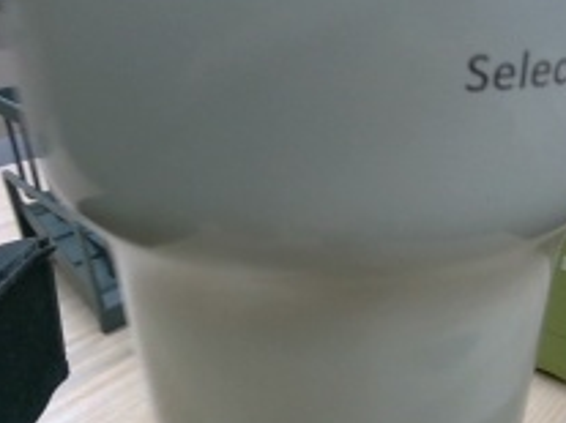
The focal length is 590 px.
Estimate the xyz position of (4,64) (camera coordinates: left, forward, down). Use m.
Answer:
(0.706, 1.509, -0.374)

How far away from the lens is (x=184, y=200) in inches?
2.41

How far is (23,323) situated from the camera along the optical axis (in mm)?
82

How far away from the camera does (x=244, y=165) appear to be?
0.06 meters

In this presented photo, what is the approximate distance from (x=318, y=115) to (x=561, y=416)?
0.22 metres

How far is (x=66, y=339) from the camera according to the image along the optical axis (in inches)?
11.03

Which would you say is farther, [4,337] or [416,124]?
[4,337]

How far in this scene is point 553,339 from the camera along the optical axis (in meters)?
0.23

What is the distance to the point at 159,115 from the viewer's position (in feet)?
0.19

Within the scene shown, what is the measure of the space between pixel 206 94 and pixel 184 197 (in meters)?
0.01

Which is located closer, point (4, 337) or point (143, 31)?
point (143, 31)

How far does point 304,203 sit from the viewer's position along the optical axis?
58mm

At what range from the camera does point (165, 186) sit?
0.06m

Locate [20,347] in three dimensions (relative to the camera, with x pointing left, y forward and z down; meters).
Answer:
(0.036, 0.081, 0.019)

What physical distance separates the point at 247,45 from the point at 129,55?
12 mm

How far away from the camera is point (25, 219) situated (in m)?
0.34

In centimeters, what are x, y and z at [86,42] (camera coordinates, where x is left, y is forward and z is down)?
(1.9, 5.8, -1.6)

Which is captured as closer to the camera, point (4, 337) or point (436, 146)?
point (436, 146)

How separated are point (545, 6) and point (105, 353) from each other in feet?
0.84

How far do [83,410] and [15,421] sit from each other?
17.0cm

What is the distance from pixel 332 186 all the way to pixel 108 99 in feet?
0.08
